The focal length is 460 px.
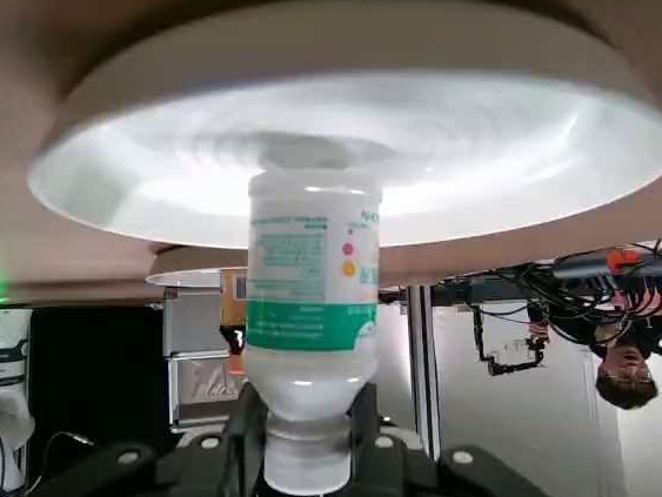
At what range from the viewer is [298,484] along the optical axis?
0.444 feet

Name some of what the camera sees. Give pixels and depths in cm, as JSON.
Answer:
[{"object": "peroxide", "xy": [309, 320], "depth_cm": 13.0}]

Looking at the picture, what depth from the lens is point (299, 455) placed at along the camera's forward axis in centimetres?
13.4

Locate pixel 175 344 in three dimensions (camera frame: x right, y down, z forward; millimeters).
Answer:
(-255, 159, 748)

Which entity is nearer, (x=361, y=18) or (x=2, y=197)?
(x=361, y=18)

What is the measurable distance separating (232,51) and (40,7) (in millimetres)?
35

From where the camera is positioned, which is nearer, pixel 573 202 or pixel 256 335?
pixel 256 335

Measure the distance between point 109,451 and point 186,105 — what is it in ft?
0.26

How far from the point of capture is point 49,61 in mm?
94

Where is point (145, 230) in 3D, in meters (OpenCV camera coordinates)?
(-0.076, -0.007, 0.186)

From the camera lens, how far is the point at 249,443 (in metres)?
0.12

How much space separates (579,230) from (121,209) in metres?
0.34

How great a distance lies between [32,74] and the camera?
99 mm

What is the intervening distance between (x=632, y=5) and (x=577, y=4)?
0.035 feet

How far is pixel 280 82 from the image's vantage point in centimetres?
7.2

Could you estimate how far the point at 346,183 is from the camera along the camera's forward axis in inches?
5.29

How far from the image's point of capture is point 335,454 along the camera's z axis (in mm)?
136

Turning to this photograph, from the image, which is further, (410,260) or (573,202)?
(410,260)
